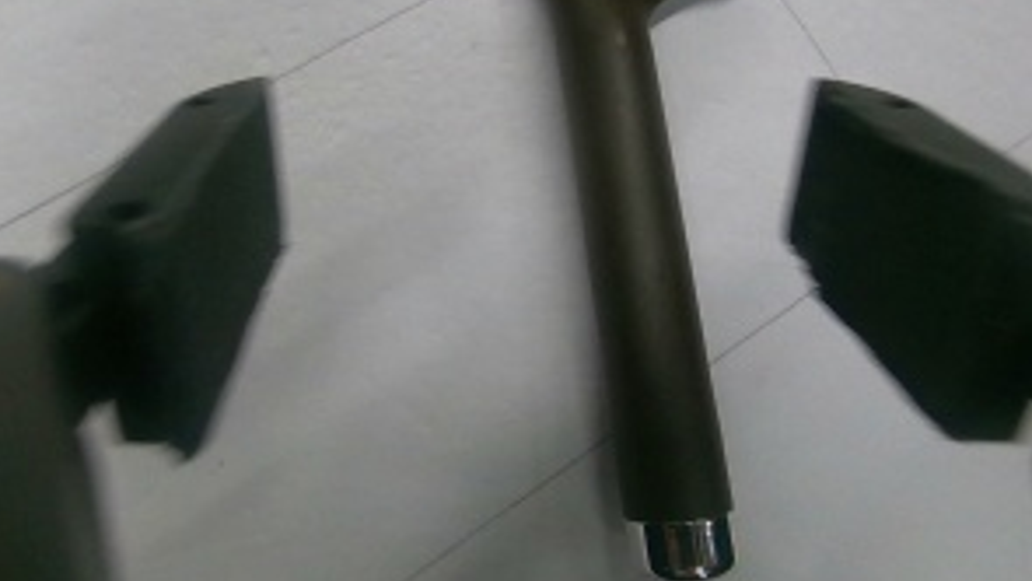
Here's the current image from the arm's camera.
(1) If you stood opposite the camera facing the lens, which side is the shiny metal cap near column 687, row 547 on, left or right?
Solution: left
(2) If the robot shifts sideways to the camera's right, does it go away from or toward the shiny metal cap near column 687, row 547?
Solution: toward
